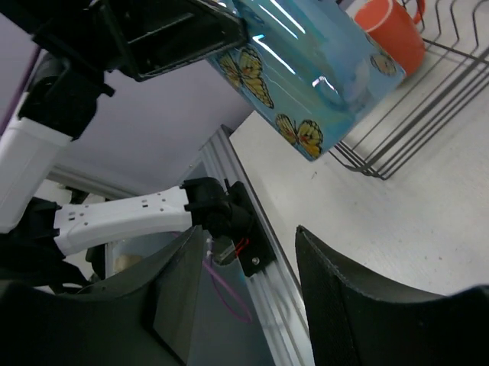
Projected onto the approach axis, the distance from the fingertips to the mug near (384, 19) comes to 32 centimeters.
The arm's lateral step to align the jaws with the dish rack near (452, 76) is 29 centimeters right.
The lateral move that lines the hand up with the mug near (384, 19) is 17 centimeters right.
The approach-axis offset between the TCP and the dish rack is 31 centimeters.
